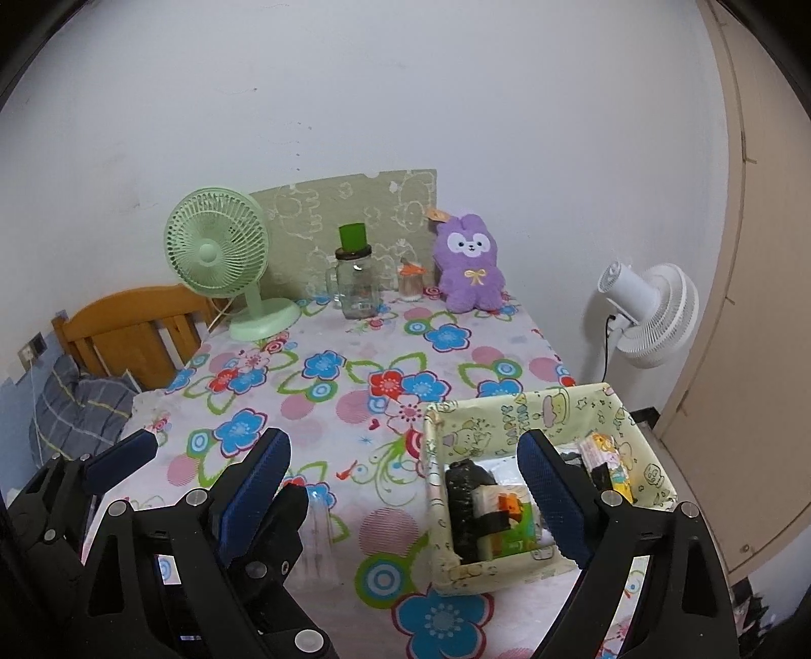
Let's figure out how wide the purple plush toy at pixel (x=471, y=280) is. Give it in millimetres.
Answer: 118 millimetres
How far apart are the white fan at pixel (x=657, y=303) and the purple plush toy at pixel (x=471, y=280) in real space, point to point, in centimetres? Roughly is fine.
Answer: It comes to 48 centimetres.
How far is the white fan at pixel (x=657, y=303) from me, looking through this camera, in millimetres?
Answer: It's roughly 567 millimetres from the lens.
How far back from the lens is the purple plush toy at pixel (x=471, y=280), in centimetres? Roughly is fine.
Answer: Around 60 centimetres.
